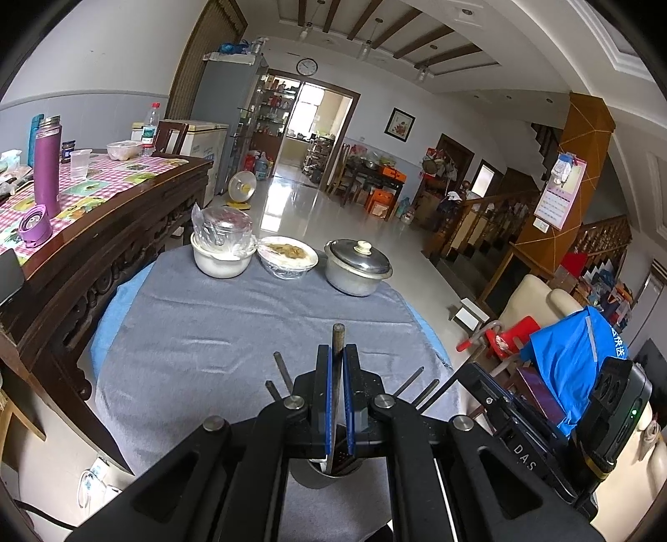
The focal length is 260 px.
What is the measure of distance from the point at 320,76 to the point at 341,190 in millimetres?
2278

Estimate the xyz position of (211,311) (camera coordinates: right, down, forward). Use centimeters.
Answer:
(-27.1, 5.6, 52.1)

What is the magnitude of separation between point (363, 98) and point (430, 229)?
9.287 feet

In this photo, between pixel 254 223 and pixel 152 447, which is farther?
pixel 254 223

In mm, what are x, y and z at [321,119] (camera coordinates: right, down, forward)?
(-228, -3205, 4162)

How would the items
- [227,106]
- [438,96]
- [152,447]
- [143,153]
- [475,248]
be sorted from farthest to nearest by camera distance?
[438,96]
[475,248]
[227,106]
[143,153]
[152,447]

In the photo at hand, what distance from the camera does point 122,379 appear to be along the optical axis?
303 mm

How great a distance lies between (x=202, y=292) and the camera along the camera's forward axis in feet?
1.839

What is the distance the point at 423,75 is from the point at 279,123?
2703 millimetres

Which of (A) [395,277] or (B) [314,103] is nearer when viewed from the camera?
(A) [395,277]

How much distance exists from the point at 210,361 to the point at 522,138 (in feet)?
19.618

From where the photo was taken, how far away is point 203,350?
1.425 feet

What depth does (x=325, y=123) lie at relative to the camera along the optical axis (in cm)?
420.7

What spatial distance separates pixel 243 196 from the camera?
101.42 inches

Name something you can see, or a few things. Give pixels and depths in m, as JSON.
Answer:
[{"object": "cup", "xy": [325, 471], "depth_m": 0.253}]

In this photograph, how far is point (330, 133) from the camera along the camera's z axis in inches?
170.73

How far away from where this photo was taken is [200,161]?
81.5 centimetres

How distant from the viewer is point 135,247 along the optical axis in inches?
19.46
